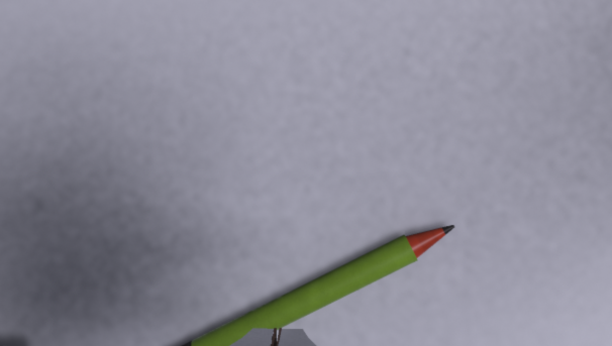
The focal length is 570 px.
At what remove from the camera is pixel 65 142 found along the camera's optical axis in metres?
0.233

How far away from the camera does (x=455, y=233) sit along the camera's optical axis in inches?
9.27

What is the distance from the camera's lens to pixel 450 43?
22.3 cm

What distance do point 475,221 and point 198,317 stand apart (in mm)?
124

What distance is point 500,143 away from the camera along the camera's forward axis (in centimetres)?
22.9

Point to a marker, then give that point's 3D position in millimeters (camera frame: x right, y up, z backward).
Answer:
(309, 296), at (2, -50, -229)

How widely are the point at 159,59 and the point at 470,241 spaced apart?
0.148m

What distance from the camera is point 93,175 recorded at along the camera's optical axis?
0.770ft

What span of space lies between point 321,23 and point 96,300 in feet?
0.489

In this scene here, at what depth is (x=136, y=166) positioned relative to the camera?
0.234 meters

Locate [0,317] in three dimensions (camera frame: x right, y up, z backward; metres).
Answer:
(-0.130, -0.062, -0.245)

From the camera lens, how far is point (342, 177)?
23.3 centimetres

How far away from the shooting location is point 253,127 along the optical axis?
0.230 m

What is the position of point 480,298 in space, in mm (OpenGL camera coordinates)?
(74, -53, -240)
